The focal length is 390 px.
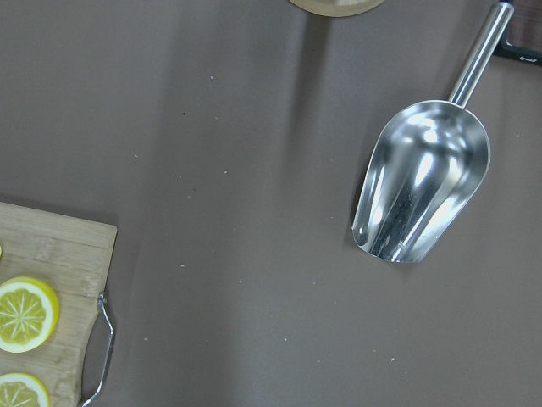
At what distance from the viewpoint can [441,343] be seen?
14.48 inches

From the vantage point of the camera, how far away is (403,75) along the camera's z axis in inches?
14.88

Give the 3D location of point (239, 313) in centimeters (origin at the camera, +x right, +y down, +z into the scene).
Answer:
(-3.1, 10.3, 36.5)

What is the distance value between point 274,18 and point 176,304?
0.943 feet

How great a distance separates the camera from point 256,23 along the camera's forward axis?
0.376 meters

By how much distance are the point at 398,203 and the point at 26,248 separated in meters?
0.332

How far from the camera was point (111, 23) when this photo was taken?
0.373m

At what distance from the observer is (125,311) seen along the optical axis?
0.362 meters

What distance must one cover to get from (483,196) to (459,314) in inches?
4.49

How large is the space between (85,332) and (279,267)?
18.1 centimetres

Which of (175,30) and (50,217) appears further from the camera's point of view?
(175,30)

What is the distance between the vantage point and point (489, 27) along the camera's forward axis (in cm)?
34.4

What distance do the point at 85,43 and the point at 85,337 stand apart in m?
0.273

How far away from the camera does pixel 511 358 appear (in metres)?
0.369

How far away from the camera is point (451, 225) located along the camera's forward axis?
373 millimetres

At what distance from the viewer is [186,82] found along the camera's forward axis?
0.372 meters

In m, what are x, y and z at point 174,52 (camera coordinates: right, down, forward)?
(-0.093, -0.142, 0.373)

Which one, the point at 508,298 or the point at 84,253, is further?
the point at 508,298

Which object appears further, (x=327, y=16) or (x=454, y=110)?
(x=327, y=16)

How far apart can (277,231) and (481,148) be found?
192 mm

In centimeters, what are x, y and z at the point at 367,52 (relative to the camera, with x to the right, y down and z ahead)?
(9.2, -14.4, 37.8)
